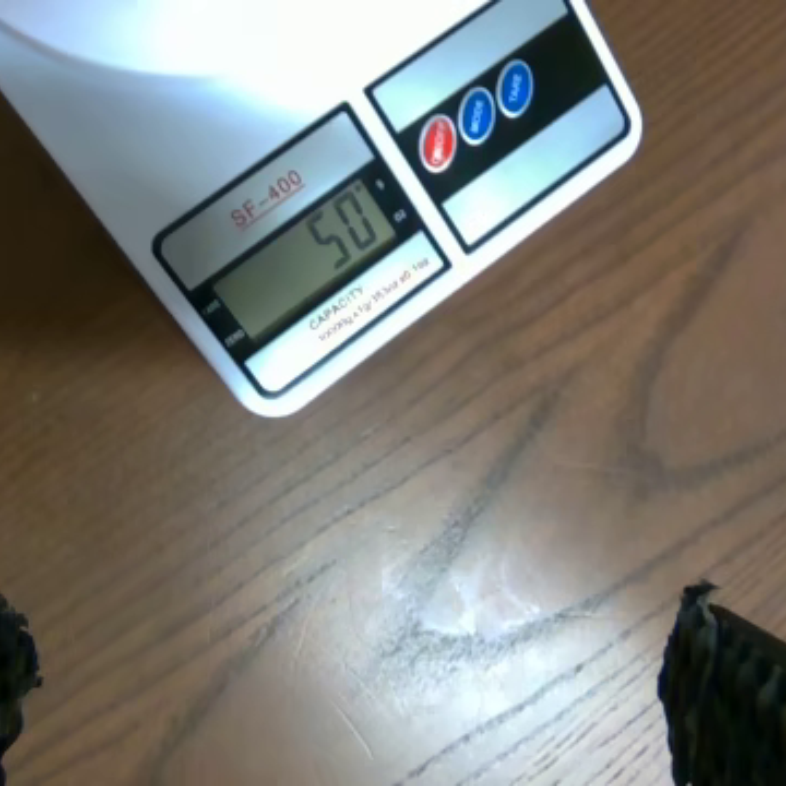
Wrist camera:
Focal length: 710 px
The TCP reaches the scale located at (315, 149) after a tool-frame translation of 0.010 m to the left, 0.047 m up and 0.135 m forward.
